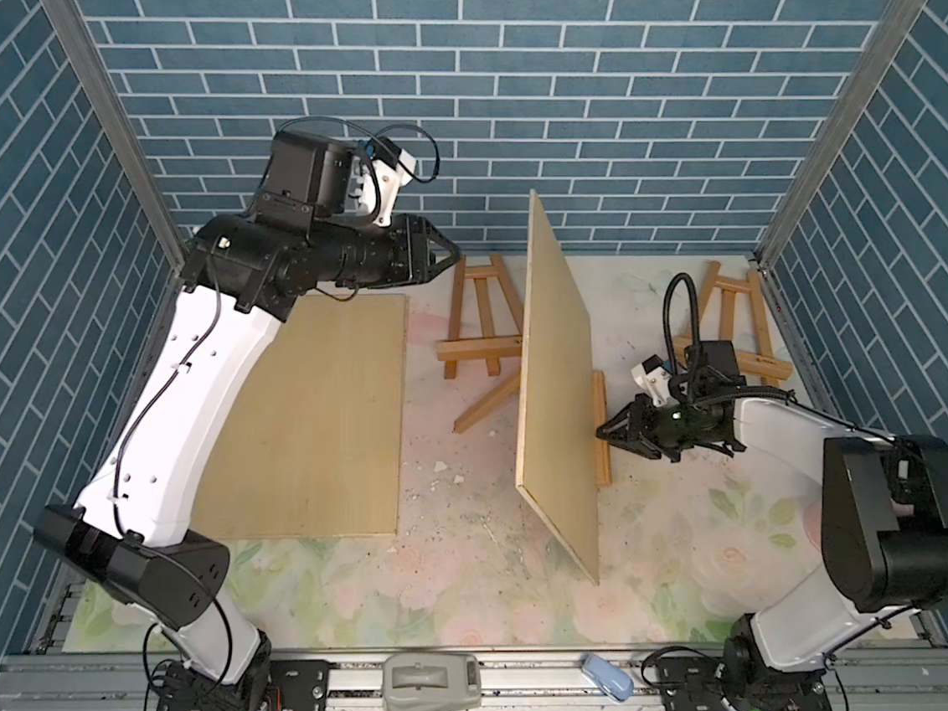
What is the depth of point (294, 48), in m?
0.94
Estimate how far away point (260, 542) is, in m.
0.87
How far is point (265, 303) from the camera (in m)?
0.46
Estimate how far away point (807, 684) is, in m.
0.69
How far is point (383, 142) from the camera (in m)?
0.61
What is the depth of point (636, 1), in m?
0.89
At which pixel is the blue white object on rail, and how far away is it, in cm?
(614, 681), 74.7 cm
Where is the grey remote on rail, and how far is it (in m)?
(414, 682), 0.731 m
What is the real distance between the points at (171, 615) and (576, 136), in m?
0.91
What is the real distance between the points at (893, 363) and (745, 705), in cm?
54.2
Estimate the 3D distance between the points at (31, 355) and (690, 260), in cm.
113.5
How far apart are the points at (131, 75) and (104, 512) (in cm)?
80.0
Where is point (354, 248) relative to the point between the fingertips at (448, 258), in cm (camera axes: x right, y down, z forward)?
-8.5, 0.1, -11.6
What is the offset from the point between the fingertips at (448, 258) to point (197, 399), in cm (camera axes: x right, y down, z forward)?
-17.6, 11.9, -24.2
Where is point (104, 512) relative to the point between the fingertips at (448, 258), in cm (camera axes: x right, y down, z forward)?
-23.2, 19.3, -25.8
